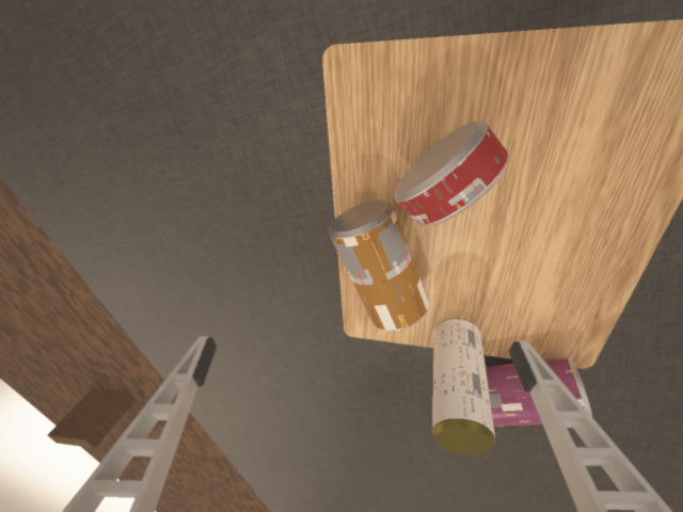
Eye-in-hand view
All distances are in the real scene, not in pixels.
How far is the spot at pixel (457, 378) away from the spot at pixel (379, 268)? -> 13.4cm.
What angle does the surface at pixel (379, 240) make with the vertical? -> 56 degrees.
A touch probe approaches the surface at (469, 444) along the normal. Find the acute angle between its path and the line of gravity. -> 0 degrees.
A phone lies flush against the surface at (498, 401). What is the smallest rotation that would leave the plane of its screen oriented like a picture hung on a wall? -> 48 degrees.
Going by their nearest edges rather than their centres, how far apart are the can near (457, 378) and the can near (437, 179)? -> 15.4cm.
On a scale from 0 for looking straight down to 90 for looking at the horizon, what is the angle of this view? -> 36 degrees.
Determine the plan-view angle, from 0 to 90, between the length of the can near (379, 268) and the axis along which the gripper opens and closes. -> 66 degrees.
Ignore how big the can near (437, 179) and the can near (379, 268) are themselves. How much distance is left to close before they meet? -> 1.4cm.
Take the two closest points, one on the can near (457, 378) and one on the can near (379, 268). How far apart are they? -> 4.8cm.
